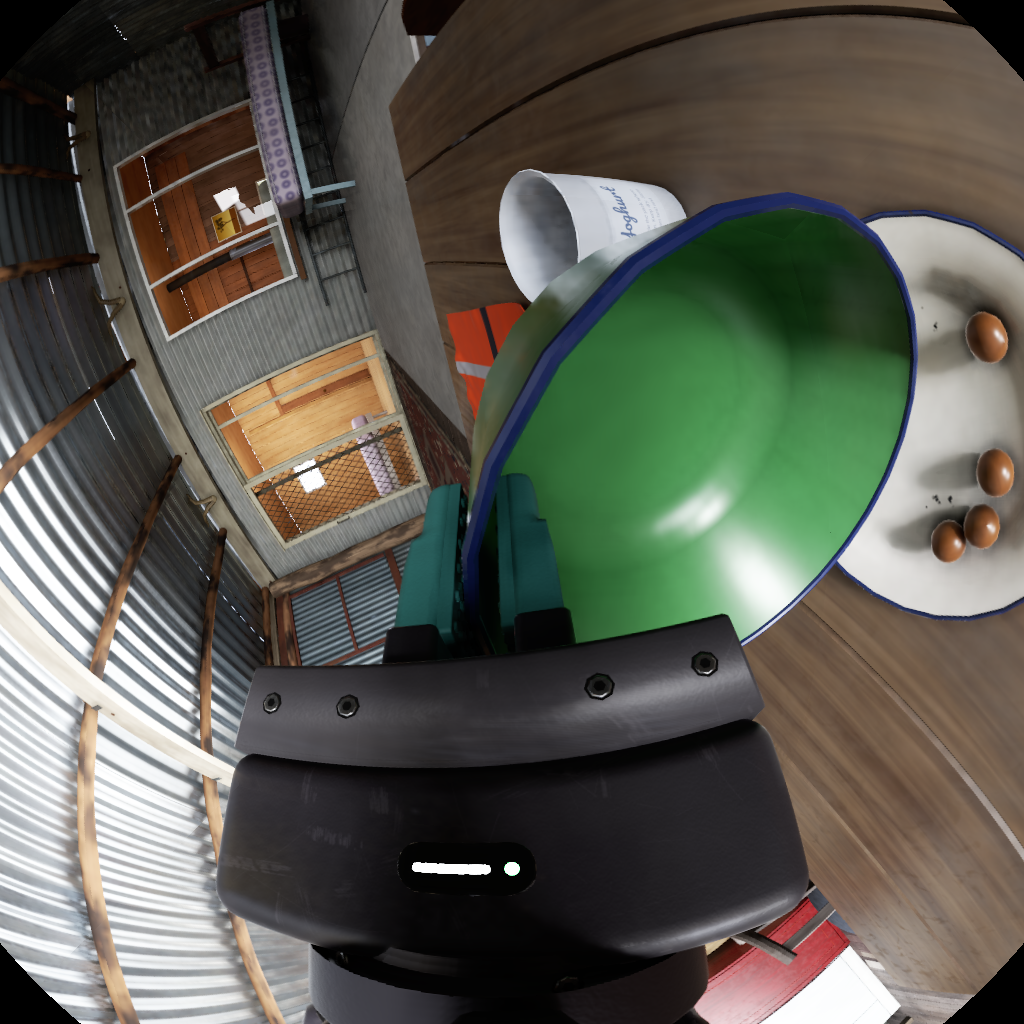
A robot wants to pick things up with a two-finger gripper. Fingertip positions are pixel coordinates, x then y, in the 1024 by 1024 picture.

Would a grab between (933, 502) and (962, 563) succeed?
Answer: Yes

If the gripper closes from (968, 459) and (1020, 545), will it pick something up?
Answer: No

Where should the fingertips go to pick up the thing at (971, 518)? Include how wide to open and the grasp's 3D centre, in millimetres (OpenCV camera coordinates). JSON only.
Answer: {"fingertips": [[953, 491], [979, 555]], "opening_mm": 43, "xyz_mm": [259, 7, 122]}

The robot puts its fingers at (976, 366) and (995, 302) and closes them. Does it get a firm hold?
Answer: Yes

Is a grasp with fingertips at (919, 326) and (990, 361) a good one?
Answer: No

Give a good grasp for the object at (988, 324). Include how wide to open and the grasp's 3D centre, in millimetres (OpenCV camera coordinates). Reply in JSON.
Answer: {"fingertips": [[951, 317], [1023, 356]], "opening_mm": 45, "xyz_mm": [229, -85, 79]}

